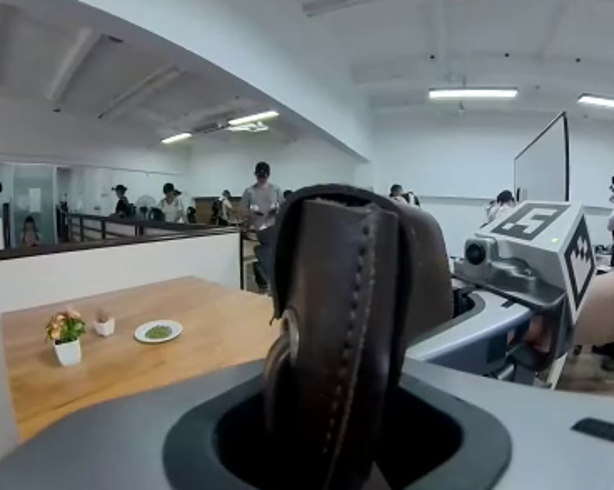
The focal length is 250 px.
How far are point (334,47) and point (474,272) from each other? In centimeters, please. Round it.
386 cm
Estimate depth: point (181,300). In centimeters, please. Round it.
109 cm
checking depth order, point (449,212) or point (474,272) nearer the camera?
point (474,272)
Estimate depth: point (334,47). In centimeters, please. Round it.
287 cm
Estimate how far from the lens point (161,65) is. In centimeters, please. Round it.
338 cm
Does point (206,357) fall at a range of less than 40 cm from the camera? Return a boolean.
false
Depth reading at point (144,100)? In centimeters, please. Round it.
447 cm
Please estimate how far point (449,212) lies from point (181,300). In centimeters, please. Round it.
442 cm
